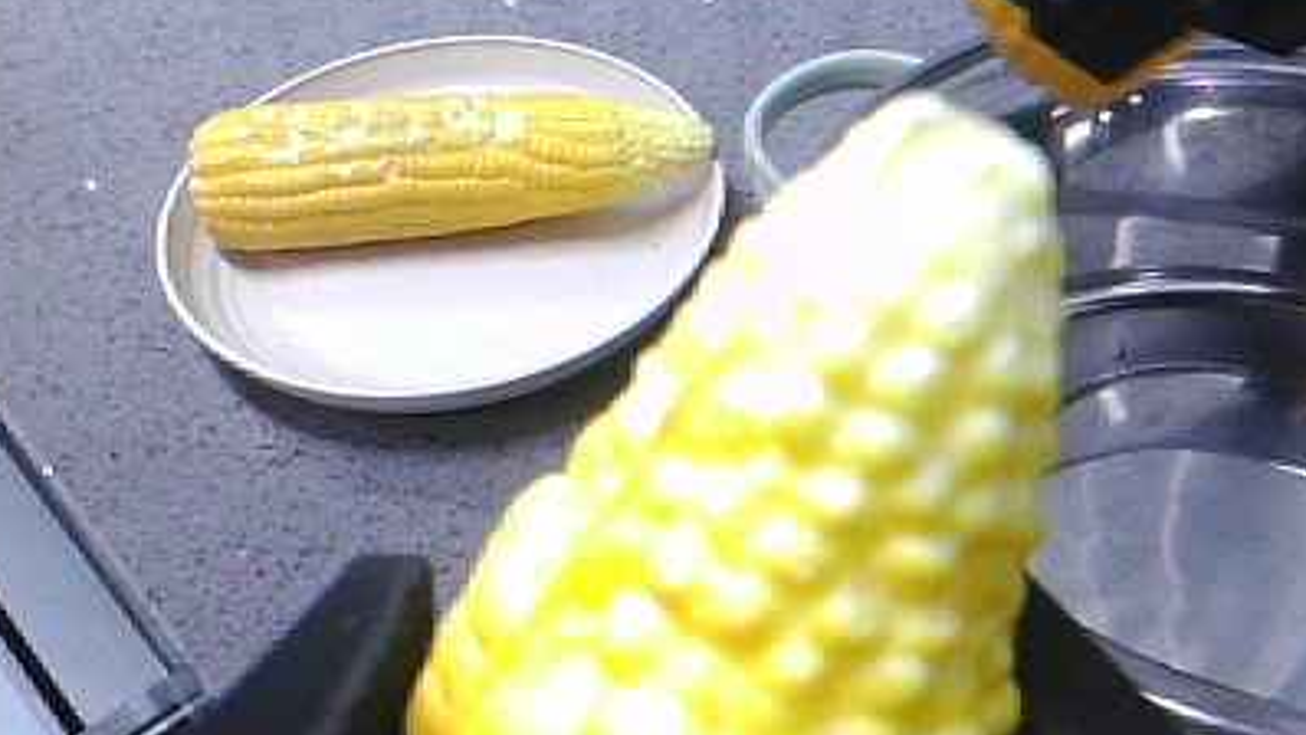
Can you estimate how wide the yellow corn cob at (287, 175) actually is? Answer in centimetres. approximately 5 centimeters
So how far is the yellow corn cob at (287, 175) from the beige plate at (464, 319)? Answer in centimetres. approximately 8 centimeters
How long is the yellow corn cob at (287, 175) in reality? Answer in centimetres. approximately 18 centimeters
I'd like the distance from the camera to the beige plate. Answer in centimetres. approximately 54 centimeters
